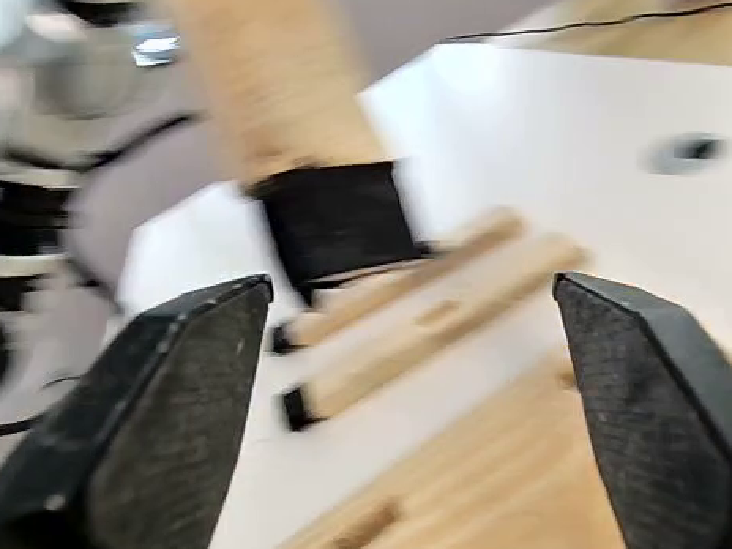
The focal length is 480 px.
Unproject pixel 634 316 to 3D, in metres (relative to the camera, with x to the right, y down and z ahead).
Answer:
(0.039, 0.006, 0.066)

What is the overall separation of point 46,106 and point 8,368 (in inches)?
5.91

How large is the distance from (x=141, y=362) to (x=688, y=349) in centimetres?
7.2

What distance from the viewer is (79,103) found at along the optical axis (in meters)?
0.287

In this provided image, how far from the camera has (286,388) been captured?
385mm

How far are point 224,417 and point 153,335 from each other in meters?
0.021

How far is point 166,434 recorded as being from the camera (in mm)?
66

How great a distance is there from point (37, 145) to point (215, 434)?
28.4cm

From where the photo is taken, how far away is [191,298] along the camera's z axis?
82 millimetres

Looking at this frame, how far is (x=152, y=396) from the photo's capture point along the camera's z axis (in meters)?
0.064

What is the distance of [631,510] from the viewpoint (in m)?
0.070

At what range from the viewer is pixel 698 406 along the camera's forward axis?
0.053 metres

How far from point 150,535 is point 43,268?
30.3 centimetres

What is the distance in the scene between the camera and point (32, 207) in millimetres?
306

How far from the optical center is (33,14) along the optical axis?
0.267m

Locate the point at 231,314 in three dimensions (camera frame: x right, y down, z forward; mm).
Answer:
(-23, 7, 85)

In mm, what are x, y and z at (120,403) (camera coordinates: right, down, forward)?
(-30, 16, 62)
